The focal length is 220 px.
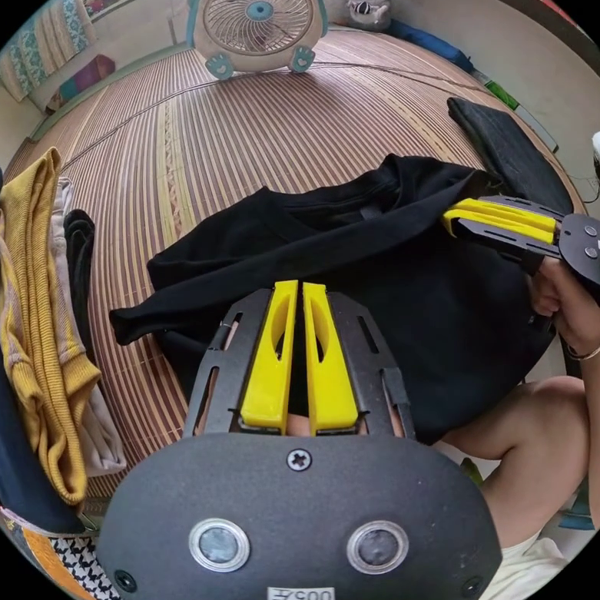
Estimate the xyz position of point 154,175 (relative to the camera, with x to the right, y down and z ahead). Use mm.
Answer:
(-235, -198, 268)

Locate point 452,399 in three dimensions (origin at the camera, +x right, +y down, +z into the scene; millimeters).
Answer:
(187, 123, 210)

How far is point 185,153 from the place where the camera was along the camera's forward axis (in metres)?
0.280

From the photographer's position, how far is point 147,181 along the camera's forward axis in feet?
0.868

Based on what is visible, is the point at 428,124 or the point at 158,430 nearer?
the point at 158,430

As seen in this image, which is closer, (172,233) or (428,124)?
(172,233)

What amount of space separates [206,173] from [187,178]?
0.030m

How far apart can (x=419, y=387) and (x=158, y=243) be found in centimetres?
36.6

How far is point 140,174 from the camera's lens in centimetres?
26.9

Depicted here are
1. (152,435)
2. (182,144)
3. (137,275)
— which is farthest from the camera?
(182,144)

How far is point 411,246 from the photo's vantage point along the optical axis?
0.810 feet

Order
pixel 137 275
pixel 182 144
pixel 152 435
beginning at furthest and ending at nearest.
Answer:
pixel 182 144 → pixel 137 275 → pixel 152 435

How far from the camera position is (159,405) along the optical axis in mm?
201

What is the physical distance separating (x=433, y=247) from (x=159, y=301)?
33.9 cm

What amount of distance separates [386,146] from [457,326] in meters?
0.318

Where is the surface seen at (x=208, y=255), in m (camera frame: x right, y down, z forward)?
(-0.103, -0.050, 0.229)

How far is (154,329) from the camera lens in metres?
0.202

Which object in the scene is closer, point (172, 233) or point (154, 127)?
point (172, 233)

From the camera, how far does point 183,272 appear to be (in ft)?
0.700

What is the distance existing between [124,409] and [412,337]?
36.2 cm

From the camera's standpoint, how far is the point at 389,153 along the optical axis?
0.303 m

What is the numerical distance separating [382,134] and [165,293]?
0.433 metres

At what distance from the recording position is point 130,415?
0.195 meters
